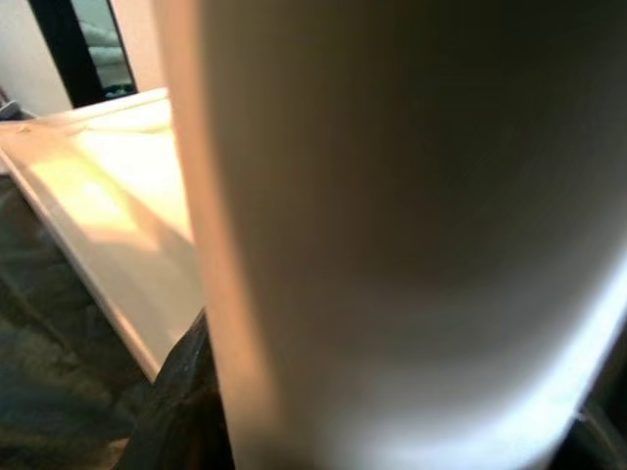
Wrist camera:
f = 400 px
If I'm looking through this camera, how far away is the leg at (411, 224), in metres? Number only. 0.051
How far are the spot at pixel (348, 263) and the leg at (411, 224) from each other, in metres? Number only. 0.010
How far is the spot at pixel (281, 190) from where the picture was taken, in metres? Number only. 0.047
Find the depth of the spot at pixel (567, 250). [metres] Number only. 0.054
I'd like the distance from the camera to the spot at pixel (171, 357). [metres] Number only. 0.067
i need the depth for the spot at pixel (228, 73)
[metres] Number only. 0.048
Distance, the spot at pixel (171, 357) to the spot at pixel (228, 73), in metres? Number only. 0.048
